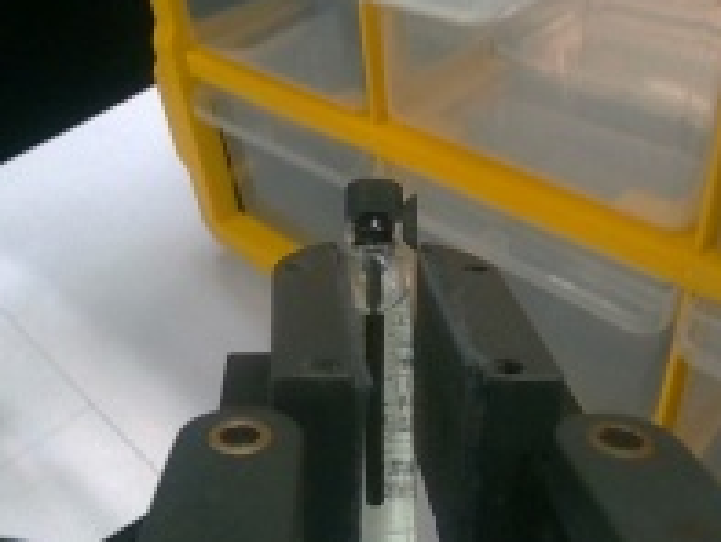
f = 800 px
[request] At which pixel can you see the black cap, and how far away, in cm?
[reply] <375, 203>, 9.1 cm
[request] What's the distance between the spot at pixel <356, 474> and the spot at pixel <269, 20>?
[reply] 27.4 cm.
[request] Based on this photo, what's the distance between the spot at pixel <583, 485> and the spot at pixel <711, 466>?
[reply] 22.6 cm.
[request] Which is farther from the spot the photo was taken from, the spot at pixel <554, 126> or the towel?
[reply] I can't see the towel here.
